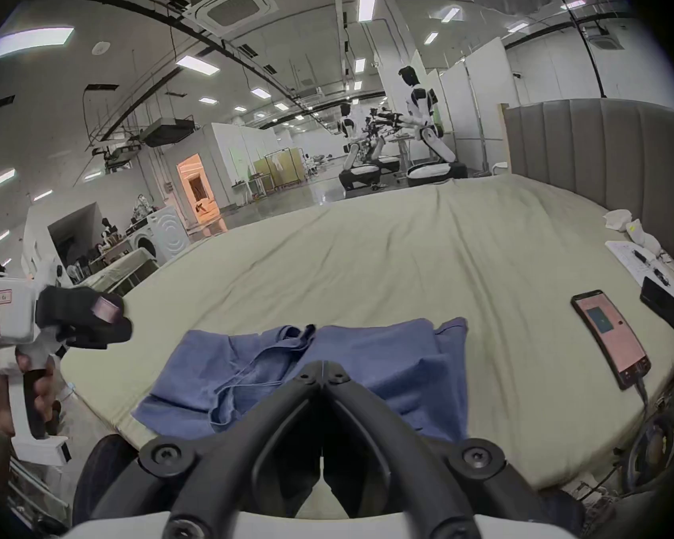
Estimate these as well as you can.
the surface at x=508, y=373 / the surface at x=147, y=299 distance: 102.0 cm
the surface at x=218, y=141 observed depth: 568.5 cm
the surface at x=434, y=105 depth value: 193.6 cm
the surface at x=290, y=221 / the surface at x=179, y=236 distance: 246.2 cm
